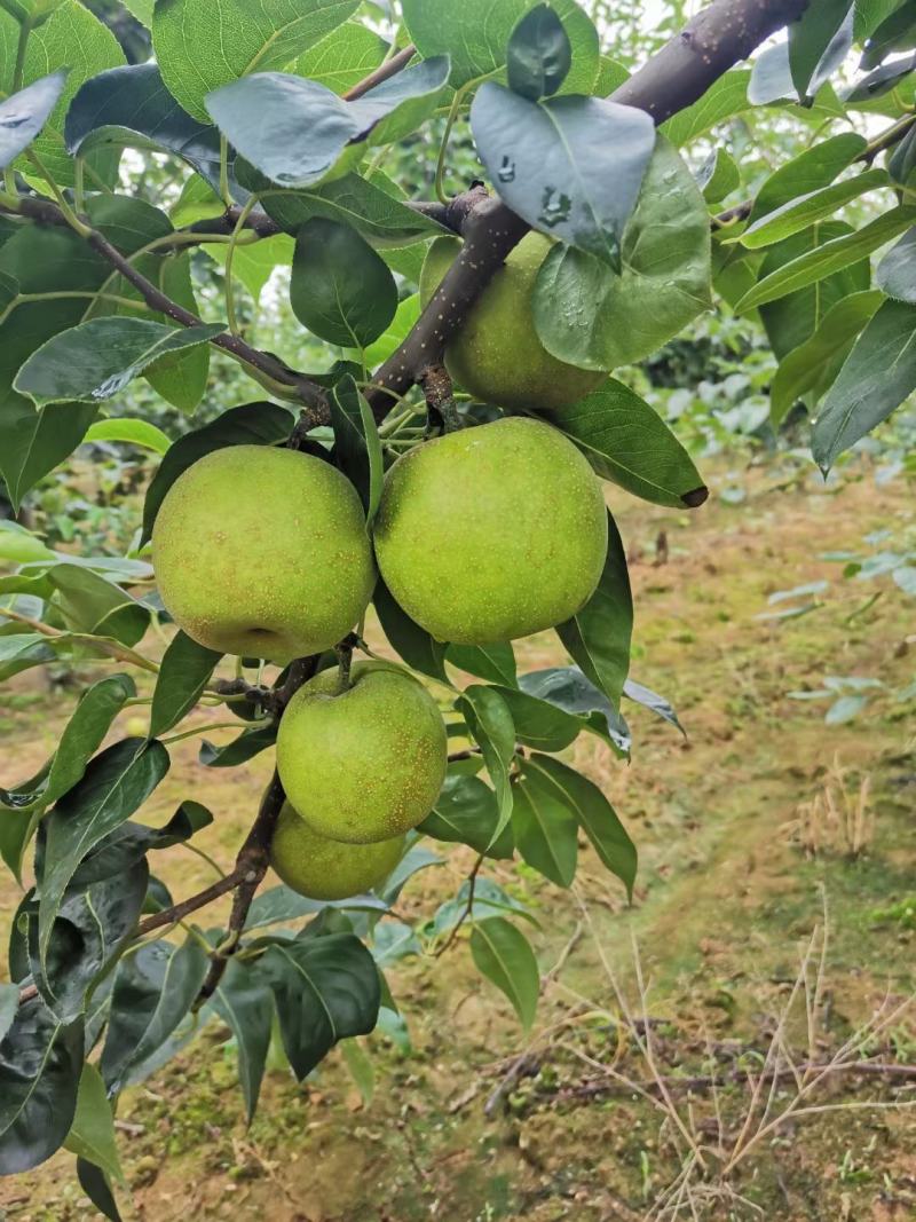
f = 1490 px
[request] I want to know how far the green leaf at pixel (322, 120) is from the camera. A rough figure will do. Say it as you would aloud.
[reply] Forty-seven centimetres
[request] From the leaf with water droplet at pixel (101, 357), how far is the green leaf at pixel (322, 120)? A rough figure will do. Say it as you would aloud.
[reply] Twelve centimetres
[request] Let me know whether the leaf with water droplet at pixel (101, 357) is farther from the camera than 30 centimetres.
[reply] Yes
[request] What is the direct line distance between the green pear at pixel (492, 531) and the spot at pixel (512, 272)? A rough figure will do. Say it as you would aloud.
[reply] Eleven centimetres
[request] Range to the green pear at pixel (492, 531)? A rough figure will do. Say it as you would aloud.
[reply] Fifty-six centimetres
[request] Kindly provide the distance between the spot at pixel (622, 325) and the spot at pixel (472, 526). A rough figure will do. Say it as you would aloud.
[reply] Ten centimetres
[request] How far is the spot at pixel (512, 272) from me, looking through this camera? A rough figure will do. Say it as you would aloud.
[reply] Fifty-nine centimetres
